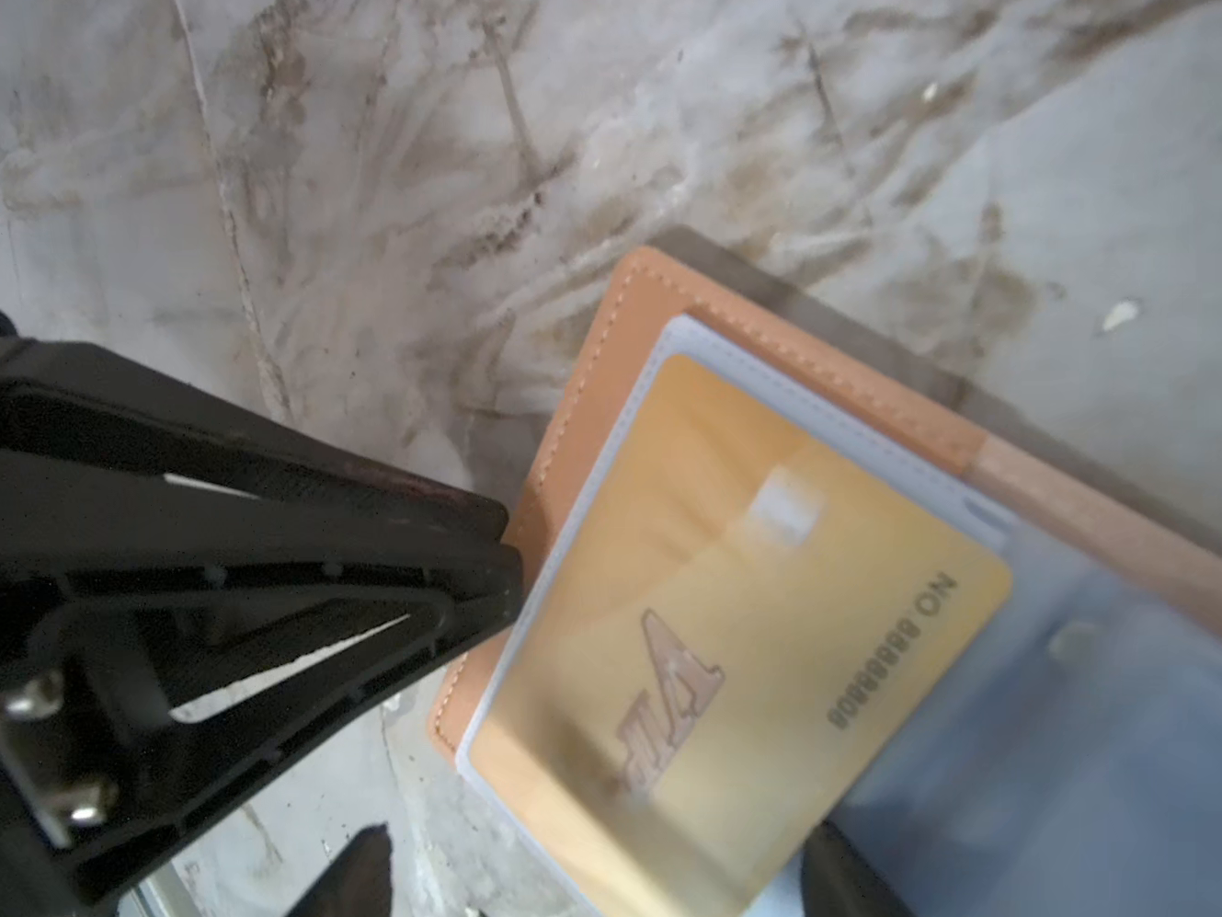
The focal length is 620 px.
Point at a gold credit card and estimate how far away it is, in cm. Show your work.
Pixel: (765, 604)
Edge pixels: (567, 549), (850, 785)
Size in the image = sqrt((850 - 567)**2 + (785 - 549)**2) = 368 px
Real size ~ 5.4 cm
Distance from the camera = focal length * real size / size in the image = 620 * 5.4 / 368 = 9.1 cm
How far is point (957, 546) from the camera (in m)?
0.077
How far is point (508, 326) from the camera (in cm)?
12.3
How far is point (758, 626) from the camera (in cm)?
9.0
